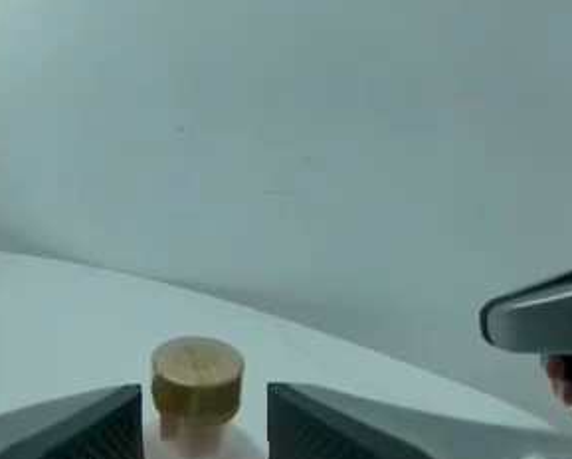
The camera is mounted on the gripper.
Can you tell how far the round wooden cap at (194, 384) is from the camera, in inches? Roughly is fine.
3
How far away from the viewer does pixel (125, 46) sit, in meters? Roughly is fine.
0.43
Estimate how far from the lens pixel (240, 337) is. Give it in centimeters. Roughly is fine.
32
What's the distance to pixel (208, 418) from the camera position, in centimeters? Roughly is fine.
8
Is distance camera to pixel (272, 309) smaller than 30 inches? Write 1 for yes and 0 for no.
1
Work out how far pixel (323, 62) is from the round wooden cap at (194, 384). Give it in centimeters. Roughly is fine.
42
